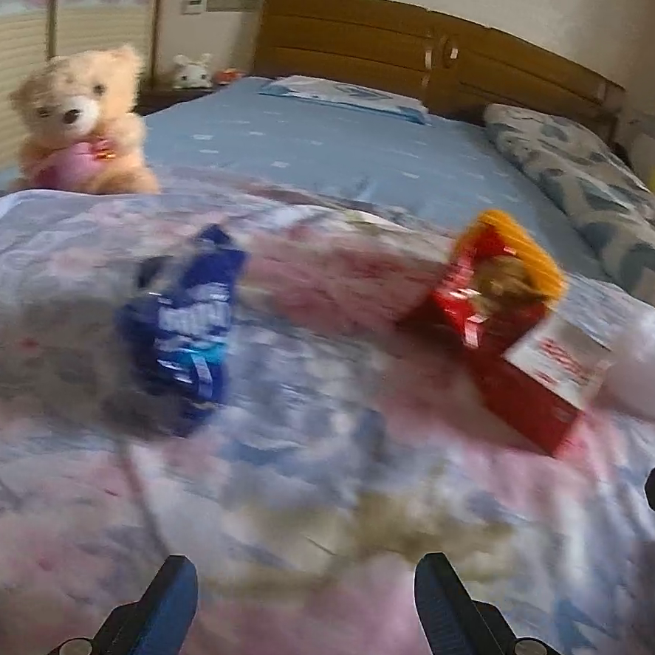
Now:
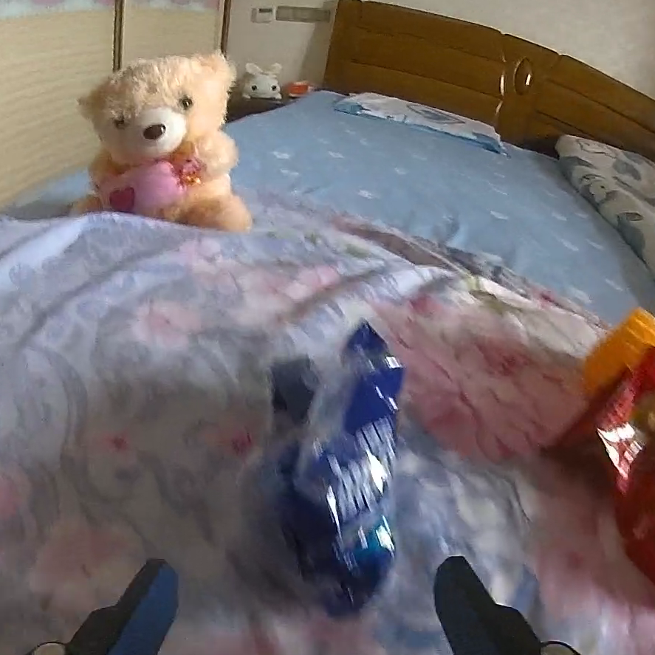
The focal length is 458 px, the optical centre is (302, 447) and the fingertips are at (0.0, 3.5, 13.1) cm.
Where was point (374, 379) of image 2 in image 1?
[216, 257]
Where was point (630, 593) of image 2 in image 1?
[486, 433]
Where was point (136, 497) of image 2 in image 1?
[40, 376]
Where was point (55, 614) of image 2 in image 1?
out of view
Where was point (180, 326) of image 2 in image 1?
[86, 262]
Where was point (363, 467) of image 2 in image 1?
[191, 307]
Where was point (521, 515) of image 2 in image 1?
[369, 371]
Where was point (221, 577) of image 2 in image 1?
[97, 417]
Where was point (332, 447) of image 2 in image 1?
[166, 293]
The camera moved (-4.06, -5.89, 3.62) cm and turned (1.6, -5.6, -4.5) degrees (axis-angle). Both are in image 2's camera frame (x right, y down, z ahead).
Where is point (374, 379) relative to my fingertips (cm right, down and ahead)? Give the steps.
In image 1: (216, 257)
Lens distortion: too large to triangulate
Estimated depth ≈ 16.2 cm
Right of the camera = (x - centre x) · depth / focal length = (374 - 302) · 16.2 / 458 = 2.5 cm
Down from the camera = (y - centre y) · depth / focal length = (379 - 447) · 16.2 / 458 = -2.4 cm
Offset = (right, down, depth) - fingertips = (2.5, -2.4, 16.2) - (0.0, 3.5, 13.1) = (2.5, -5.9, 3.1) cm
If I closed now, would that point be between the fingertips? no
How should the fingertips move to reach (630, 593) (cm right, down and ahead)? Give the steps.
In image 1: (486, 433)
Lens distortion: too large to triangulate
Estimated depth ≈ 16.1 cm
Right of the camera ≈ 15.0 cm
Down from the camera ≈ 6.7 cm
Offset = (right, down, depth) - fingertips = (15.0, 6.7, 16.1) - (0.0, 3.5, 13.1) = (15.0, 3.2, 3.0) cm
If I closed now, would that point be between the fingertips? no
